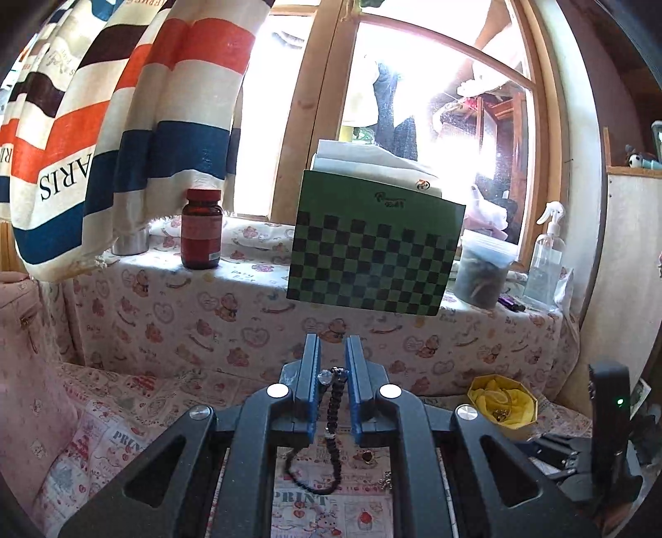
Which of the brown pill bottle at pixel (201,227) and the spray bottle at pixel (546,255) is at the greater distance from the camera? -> the spray bottle
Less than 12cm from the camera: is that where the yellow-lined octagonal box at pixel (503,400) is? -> no
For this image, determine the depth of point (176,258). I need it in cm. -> 32.1cm
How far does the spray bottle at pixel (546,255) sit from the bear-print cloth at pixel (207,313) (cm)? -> 57.8cm
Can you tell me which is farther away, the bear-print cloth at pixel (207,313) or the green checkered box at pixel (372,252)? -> the bear-print cloth
